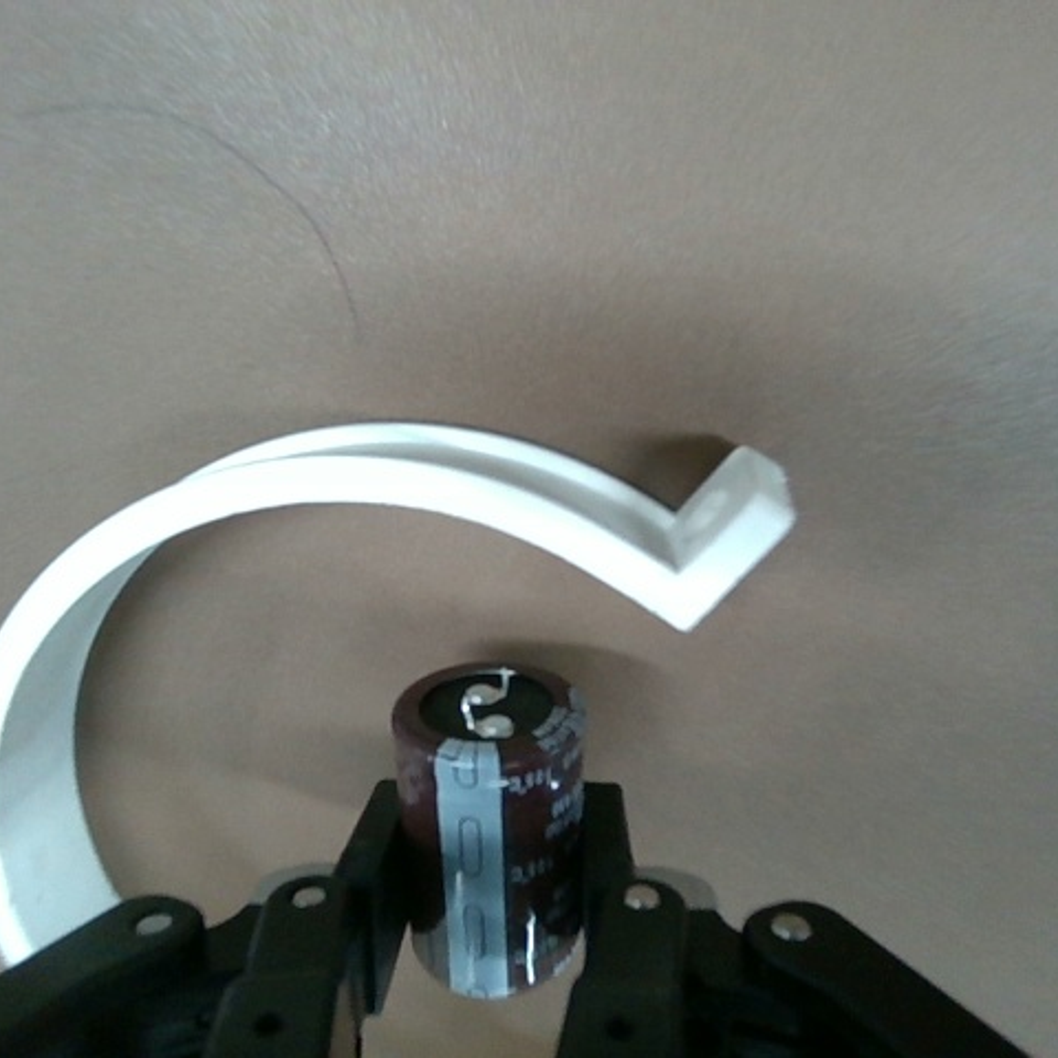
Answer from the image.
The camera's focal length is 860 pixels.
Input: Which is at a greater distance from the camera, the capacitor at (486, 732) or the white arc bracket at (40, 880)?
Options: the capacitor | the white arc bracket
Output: the white arc bracket
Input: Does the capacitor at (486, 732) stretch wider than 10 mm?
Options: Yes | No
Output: Yes
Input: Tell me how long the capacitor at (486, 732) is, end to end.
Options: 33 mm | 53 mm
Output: 53 mm
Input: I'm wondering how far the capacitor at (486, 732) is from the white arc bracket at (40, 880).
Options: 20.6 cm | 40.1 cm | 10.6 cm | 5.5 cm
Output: 10.6 cm
